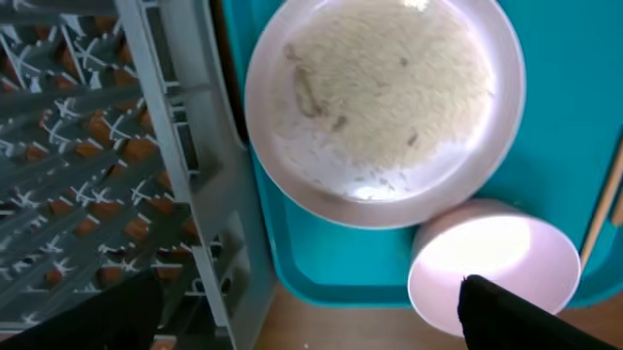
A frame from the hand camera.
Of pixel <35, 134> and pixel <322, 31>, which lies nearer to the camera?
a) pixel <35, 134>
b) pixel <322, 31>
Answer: b
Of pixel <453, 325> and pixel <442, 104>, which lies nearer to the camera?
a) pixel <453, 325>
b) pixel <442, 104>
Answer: b
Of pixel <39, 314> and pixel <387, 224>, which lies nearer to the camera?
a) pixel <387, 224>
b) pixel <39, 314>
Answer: a
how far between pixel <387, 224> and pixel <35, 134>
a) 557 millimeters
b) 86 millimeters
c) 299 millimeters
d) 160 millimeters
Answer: c
